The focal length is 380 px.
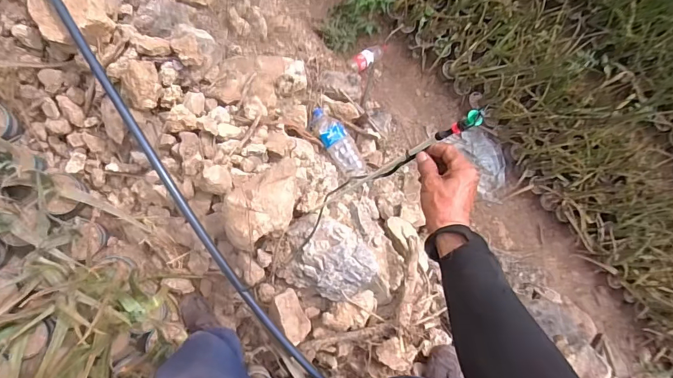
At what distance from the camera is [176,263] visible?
113.5 cm

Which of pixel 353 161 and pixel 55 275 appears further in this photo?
pixel 353 161

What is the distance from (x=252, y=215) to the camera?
95.5 cm

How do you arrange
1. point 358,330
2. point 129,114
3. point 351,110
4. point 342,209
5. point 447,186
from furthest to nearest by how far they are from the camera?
point 351,110, point 342,209, point 358,330, point 129,114, point 447,186

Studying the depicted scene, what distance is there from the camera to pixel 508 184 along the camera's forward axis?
99.09 inches

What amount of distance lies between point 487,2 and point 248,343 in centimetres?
233.4

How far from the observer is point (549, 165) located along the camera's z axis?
2464 mm

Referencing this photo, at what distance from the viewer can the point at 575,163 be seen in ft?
8.14

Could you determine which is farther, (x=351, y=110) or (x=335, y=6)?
(x=335, y=6)

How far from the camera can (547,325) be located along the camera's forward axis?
4.841ft

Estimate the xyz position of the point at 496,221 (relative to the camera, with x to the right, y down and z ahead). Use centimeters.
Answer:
(98.4, 20.6, 244.0)

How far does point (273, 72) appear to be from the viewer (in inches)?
58.03

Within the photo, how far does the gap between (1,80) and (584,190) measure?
9.651 ft

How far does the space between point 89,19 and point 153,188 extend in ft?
1.57

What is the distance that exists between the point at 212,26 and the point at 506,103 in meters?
1.73

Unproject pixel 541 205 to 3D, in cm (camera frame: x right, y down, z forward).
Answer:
(129.2, 10.8, 252.5)

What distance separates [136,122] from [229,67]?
35.6 centimetres

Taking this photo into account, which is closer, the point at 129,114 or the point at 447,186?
the point at 447,186

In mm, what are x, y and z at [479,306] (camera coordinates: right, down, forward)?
(146, 121, 401)

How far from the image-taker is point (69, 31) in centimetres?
98.0

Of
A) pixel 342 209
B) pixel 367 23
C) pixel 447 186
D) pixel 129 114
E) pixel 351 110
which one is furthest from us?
pixel 367 23

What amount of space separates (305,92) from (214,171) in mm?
705

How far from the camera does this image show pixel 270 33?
162.5 cm
